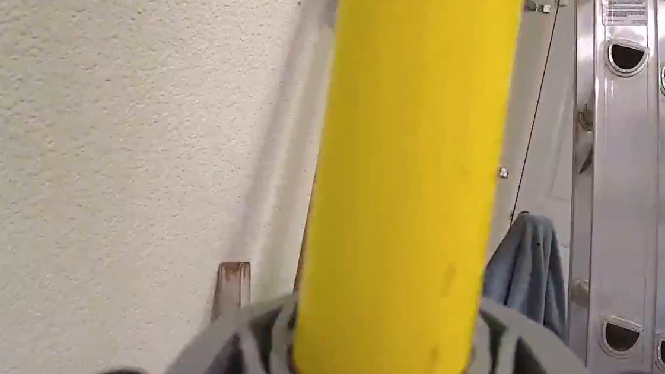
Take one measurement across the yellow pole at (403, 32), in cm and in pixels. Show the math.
Real span ≈ 2.7 cm
Edges: (337, 23), (513, 47)
Apparent span = √((513 − 337)² + (47 − 23)²) = 178 px
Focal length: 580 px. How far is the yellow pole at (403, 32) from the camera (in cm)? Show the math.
Depth = focal length × real span / apparent span = 580 × 2.7 / 178 = 8.8 cm
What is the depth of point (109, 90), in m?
0.287
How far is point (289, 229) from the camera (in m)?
0.546
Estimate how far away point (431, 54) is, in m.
0.082
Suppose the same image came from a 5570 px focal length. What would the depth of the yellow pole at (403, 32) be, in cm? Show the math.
Depth = focal length × real span / apparent span = 5570 × 2.7 / 178 = 84.5 cm
